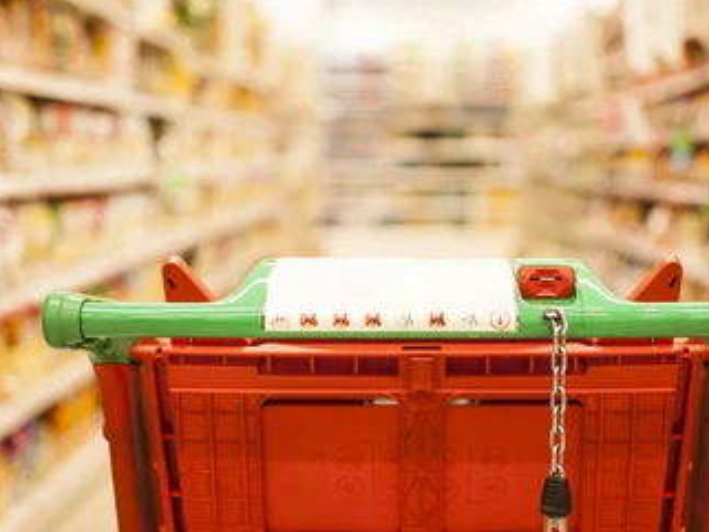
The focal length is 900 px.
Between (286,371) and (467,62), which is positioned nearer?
(286,371)

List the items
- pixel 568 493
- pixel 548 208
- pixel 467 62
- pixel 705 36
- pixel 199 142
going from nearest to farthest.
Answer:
pixel 568 493 → pixel 705 36 → pixel 199 142 → pixel 548 208 → pixel 467 62

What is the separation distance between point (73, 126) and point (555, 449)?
3.12 m

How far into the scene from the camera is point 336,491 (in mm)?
1173

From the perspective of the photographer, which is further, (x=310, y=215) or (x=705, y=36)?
(x=310, y=215)

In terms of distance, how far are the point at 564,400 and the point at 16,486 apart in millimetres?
2735

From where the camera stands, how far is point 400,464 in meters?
1.15

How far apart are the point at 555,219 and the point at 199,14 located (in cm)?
458

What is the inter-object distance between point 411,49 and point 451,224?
217cm

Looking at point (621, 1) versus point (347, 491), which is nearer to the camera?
point (347, 491)

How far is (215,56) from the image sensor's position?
6.24 meters

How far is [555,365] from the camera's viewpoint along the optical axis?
1048mm

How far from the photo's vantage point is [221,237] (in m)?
6.80

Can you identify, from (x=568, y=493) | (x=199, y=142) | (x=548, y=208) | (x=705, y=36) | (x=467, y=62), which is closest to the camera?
(x=568, y=493)

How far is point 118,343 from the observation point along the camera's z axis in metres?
1.16

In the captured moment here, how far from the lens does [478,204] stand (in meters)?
11.0

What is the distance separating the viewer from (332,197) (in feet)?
36.8

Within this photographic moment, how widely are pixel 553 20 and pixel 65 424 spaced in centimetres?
580

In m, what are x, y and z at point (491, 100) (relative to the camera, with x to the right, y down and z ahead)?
(1.67, -2.02, 10.92)

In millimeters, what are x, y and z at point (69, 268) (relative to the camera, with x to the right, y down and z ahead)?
(-1132, 8, 3660)

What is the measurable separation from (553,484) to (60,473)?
2.93 metres

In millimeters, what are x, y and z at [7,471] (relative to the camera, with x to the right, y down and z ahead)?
(-1201, 712, 3215)

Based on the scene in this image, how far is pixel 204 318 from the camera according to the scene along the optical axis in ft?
3.66
